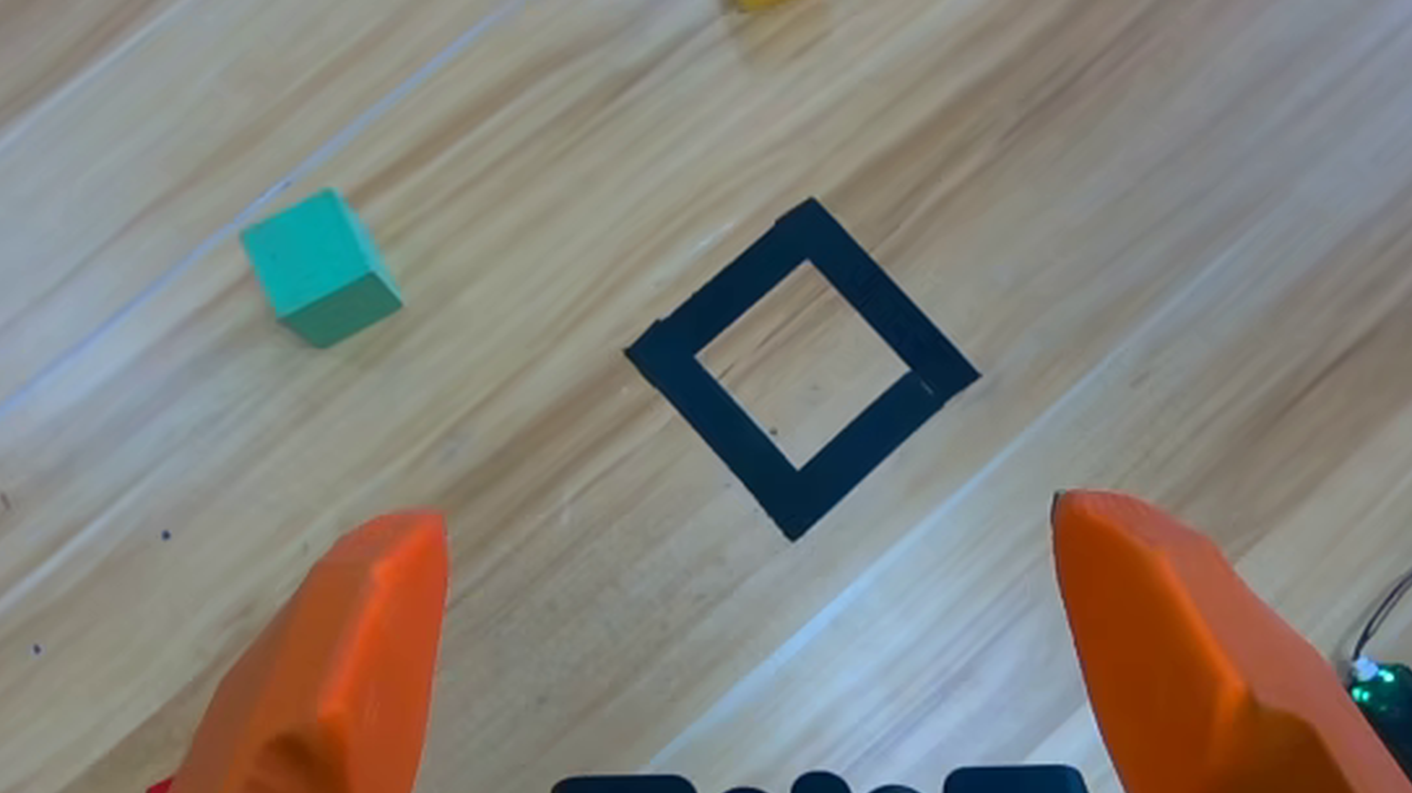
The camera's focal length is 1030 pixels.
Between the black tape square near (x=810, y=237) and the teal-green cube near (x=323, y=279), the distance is 19.2 cm.
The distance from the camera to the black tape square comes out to 42.1 cm.
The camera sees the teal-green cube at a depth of 38.3 cm.
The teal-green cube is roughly 4.4 cm across.
